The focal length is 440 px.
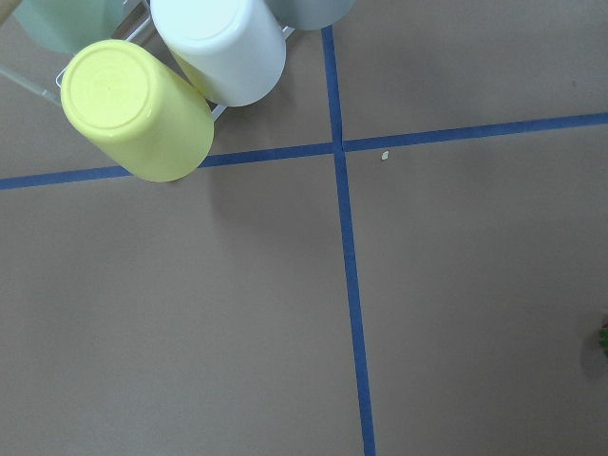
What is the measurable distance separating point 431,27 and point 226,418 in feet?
1.260

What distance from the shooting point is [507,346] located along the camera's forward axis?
1.211 feet

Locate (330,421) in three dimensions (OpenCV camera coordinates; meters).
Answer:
(0.022, 0.162, 0.376)

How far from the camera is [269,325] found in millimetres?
383

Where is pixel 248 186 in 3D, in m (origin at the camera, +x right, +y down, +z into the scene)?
(-0.049, -0.039, 0.390)

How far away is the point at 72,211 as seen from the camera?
398mm

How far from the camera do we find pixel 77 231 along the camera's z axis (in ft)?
1.303

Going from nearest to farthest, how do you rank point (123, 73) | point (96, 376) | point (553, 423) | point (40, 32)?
point (123, 73) → point (40, 32) → point (553, 423) → point (96, 376)

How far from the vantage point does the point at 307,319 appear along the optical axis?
38.1 cm

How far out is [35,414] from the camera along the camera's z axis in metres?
0.392

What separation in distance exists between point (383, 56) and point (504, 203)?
165 mm

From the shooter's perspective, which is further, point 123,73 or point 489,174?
point 489,174

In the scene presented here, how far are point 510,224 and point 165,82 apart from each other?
29.3 cm

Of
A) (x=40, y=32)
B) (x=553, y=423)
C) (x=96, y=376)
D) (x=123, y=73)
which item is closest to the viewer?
(x=123, y=73)

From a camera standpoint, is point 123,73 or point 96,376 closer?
point 123,73

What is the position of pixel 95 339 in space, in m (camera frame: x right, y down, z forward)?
(-0.185, 0.097, 0.392)

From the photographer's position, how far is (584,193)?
371mm

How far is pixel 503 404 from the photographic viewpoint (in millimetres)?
367

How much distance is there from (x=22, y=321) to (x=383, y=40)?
0.408 meters

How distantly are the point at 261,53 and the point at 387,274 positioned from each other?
20.6 cm

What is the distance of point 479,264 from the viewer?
1.226 ft

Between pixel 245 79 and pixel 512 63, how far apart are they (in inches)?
9.55

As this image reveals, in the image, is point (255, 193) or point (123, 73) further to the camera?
point (255, 193)
